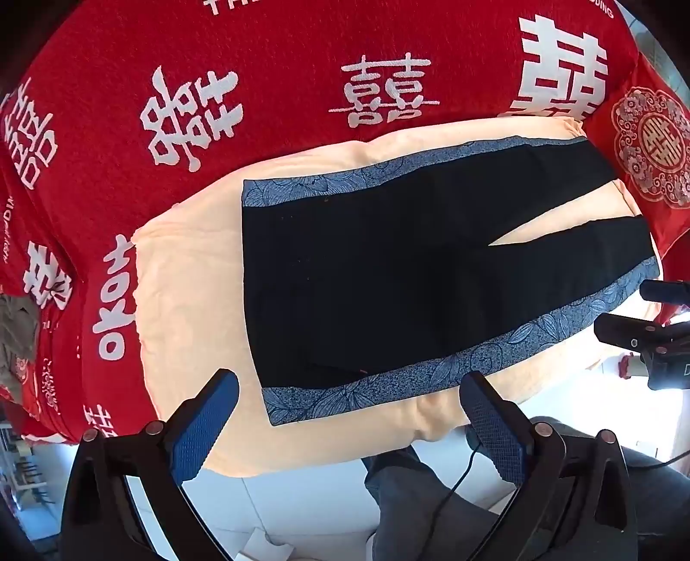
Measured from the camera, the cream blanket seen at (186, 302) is 38 cm away.
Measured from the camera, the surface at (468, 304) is 33 cm away.
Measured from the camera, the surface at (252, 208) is 38 cm away.
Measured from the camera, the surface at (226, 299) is 37 cm away.
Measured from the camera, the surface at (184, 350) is 36 cm away.
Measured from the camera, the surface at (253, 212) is 38 cm away.
